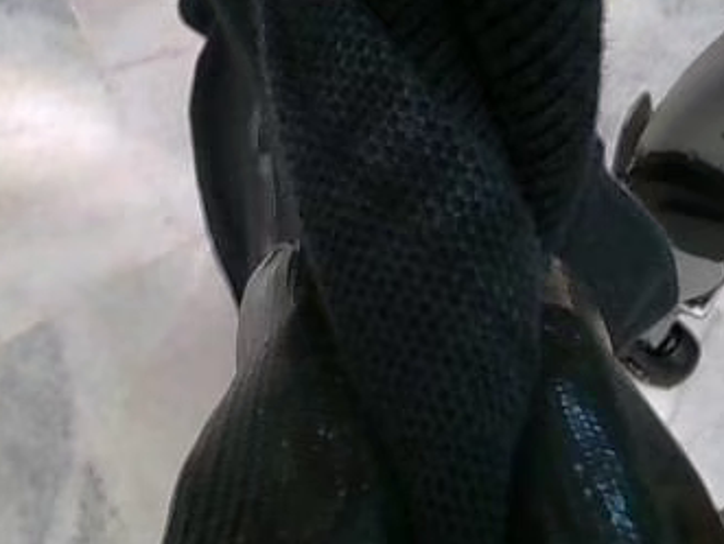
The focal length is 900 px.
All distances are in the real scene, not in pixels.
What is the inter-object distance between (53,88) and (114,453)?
1.155 feet

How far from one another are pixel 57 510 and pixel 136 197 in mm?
286

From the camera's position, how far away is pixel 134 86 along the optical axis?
0.84m

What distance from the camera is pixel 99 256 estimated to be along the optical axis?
2.650 feet

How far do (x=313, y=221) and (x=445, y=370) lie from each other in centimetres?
1.4

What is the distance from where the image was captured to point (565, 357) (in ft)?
0.21

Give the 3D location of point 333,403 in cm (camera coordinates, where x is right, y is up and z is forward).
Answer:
(-0.2, -0.9, 6.1)

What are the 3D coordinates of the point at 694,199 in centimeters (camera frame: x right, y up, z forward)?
(17.4, 3.8, 46.2)

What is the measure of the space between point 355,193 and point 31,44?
876 mm

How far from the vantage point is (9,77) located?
0.83 metres

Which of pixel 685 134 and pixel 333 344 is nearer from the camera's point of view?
pixel 333 344

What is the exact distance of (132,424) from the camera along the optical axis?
30.72 inches

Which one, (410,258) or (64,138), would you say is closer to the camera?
(410,258)

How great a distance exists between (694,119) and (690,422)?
1.587 feet

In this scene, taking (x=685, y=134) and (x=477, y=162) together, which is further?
(x=685, y=134)

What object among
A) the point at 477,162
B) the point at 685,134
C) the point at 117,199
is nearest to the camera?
the point at 477,162

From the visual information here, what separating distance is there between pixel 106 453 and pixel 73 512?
2.16 inches

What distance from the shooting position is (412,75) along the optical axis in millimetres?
57

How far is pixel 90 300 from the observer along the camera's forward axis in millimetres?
798

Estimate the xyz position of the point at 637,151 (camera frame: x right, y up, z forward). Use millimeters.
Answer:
(155, 68, 492)

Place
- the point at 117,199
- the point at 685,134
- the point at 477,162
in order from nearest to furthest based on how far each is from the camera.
the point at 477,162 → the point at 685,134 → the point at 117,199

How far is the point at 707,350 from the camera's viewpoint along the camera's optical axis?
2.832ft

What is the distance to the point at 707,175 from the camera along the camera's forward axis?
45.6 cm
